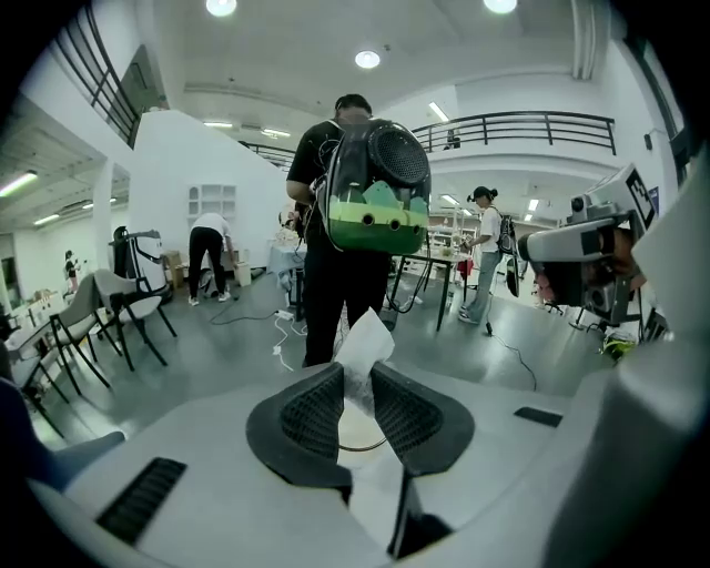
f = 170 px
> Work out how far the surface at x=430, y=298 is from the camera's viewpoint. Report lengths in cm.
300.0
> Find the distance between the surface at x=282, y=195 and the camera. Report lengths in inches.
179.2
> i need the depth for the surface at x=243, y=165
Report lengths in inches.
132.6
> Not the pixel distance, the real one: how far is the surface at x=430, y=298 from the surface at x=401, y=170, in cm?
297.2
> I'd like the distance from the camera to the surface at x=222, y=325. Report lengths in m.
1.786
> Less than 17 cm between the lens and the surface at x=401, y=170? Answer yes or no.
No.
